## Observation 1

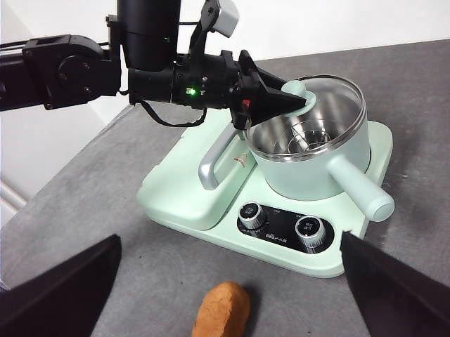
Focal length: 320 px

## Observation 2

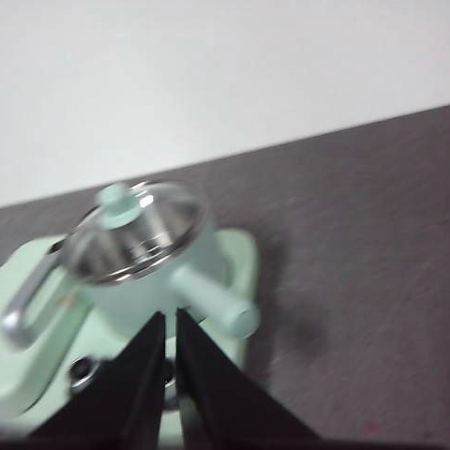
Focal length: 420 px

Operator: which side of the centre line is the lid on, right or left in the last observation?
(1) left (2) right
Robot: 1
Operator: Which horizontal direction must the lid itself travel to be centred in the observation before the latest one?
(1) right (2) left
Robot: 2
